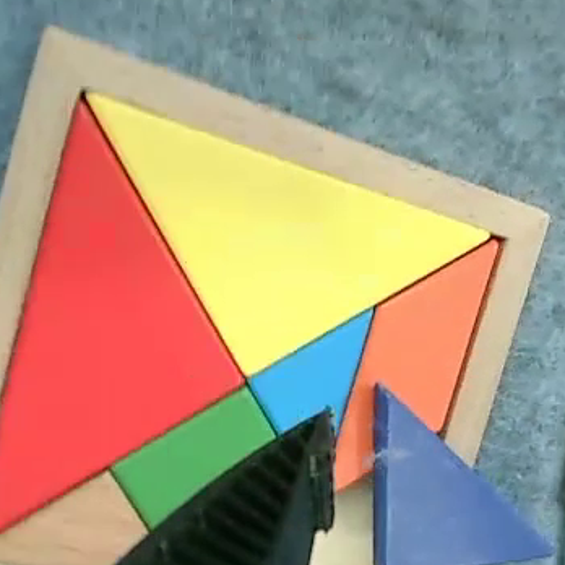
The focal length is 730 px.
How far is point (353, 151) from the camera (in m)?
0.168
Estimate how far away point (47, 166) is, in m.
0.153
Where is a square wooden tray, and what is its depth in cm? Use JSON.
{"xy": [513, 284], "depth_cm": 18.4}
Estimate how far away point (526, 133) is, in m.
0.187
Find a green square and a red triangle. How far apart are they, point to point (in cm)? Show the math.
Green square: at (189, 453), depth ~ 16.7 cm
Red triangle: at (101, 328), depth ~ 15.9 cm
Offset in the image plane ~ 3.3 cm
Depth offset = 16.7 - 15.9 = 0.8 cm
Total distance = sqrt(offset in the image plane**2 + depth offset**2) = sqrt(3.3**2 + 0.8**2) = 3.4 cm
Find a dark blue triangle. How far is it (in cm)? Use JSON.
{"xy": [432, 497], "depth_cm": 18.0}
